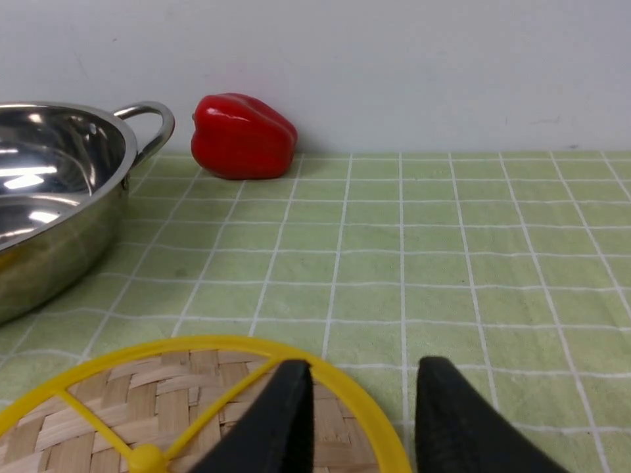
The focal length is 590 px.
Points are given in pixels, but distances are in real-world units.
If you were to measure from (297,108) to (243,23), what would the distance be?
0.262ft

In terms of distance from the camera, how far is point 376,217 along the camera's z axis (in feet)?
1.427

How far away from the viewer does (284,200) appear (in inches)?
18.32

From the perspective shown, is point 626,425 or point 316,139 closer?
point 626,425

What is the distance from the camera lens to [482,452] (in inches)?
3.12

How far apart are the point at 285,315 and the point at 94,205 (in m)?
0.125

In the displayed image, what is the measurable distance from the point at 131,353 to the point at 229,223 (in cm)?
15.1

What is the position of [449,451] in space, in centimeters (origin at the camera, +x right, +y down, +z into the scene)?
(2.0, 3.2, 8.8)

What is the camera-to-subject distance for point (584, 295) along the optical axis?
0.343 m

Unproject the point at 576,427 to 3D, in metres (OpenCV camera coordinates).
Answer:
(0.119, 0.087, 0.266)

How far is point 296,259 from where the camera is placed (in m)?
0.394

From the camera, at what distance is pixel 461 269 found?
0.374 meters

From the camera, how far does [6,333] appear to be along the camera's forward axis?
353 mm

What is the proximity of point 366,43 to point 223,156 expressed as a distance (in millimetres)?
144

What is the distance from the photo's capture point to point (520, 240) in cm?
39.6

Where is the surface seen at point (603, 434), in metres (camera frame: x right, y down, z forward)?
(0.129, 0.089, 0.262)

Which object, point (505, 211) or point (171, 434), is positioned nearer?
point (171, 434)

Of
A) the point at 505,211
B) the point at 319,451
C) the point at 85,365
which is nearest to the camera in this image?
the point at 319,451

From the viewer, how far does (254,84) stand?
0.507 meters

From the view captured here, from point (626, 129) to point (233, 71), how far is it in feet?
1.082

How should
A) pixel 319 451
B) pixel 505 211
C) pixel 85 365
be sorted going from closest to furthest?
pixel 319 451, pixel 85 365, pixel 505 211

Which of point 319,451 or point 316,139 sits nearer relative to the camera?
point 319,451

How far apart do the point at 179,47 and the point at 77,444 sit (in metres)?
0.342
